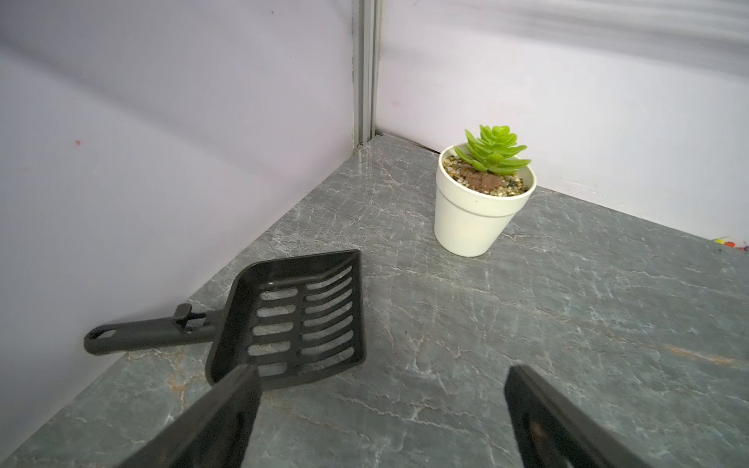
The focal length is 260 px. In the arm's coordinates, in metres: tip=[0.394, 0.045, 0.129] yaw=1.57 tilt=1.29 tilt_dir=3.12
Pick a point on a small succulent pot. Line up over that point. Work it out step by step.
Small succulent pot: pixel (478, 206)
Where the gripper would land: (366, 450)
Error right in the image ≈ 0.097 m
Error up in the image ≈ 0.155 m
Image right, in the arm's axes = (cos(yaw), sin(yaw)) = (cos(1.57), sin(1.57)) = (0.001, 1.000)
Image up, in the arm's axes = (-sin(yaw), cos(yaw)) = (-1.000, 0.001)
Move = error right * image right + error up * image up = 0.097 * (0.001, 1.000) + 0.155 * (-1.000, 0.001) = (-0.155, 0.097) m
Target = tip + move = (0.394, 0.045) + (-0.155, 0.097) = (0.239, 0.142) m
Distance to move = sqrt((-0.155)^2 + 0.097^2) = 0.183 m
Already lined up (within 0.02 m)? 0.183 >= 0.02, so no
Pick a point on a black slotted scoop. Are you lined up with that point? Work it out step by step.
Black slotted scoop: pixel (291, 319)
Where the gripper would land: (366, 450)
Error right in the image ≈ -0.068 m
Error up in the image ≈ 0.085 m
Image right, in the arm's axes = (cos(yaw), sin(yaw)) = (cos(1.57), sin(1.57)) = (0.001, 1.000)
Image up, in the arm's axes = (-sin(yaw), cos(yaw)) = (-1.000, 0.001)
Move = error right * image right + error up * image up = -0.068 * (0.001, 1.000) + 0.085 * (-1.000, 0.001) = (-0.085, -0.068) m
Target = tip + move = (0.394, 0.045) + (-0.085, -0.068) = (0.309, -0.023) m
Distance to move = sqrt((-0.085)^2 + (-0.068)^2) = 0.109 m
Lined up (within 0.02 m)? 0.109 >= 0.02, so no
